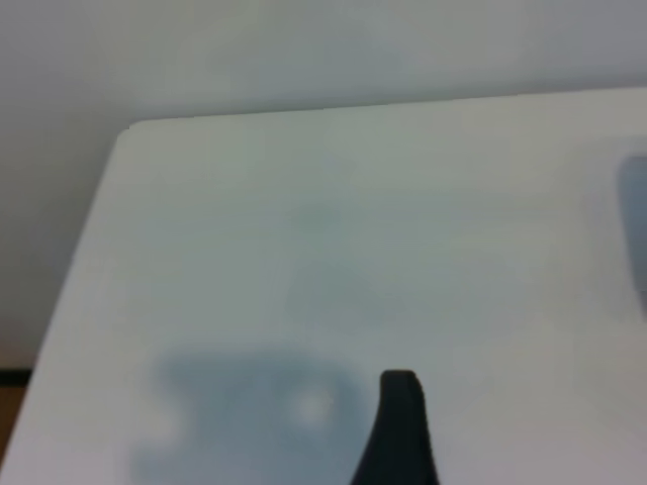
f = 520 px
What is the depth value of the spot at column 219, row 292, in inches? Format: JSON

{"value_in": 15.8}

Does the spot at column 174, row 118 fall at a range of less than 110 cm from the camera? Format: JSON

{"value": true}

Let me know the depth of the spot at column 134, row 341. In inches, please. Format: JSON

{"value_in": 15.3}

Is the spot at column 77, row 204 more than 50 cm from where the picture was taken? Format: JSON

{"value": true}

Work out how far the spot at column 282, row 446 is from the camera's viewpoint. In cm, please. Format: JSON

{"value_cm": 33.3}

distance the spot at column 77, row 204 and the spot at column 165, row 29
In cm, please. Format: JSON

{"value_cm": 30.8}

